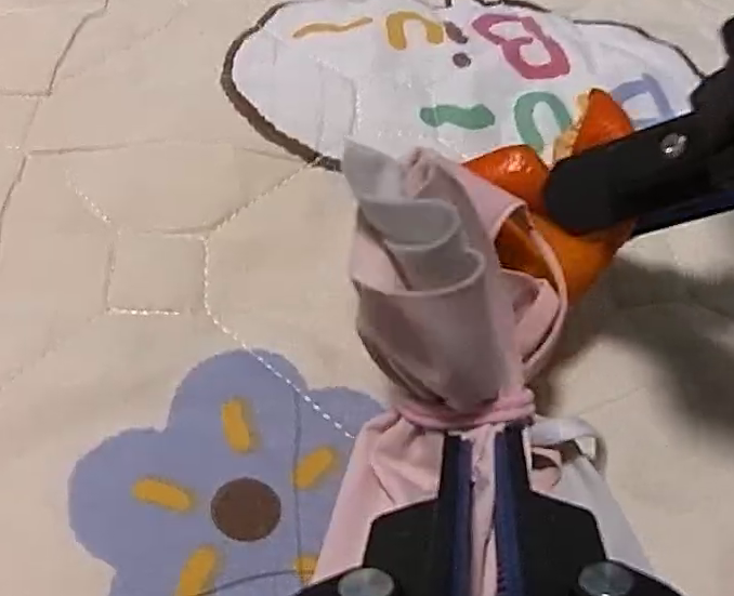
the spot at pixel column 13, row 295 observed depth:
16.3 centimeters
the spot at pixel column 7, row 241 camera distance:
17.3 centimeters
spatial distance the spot at pixel column 169, row 421 to the spot at pixel column 195, row 20:
16.5 centimeters
camera range gap the spot at pixel column 195, row 20 over the spot at pixel column 273, row 168:
4.4 centimeters
the spot at pixel column 39, row 342 range from camera:
15.6 centimeters
the spot at pixel column 25, row 395–the spot at pixel column 13, row 295 distance:
3.1 centimeters
estimated depth of the spot at pixel column 169, row 421:
14.7 centimeters
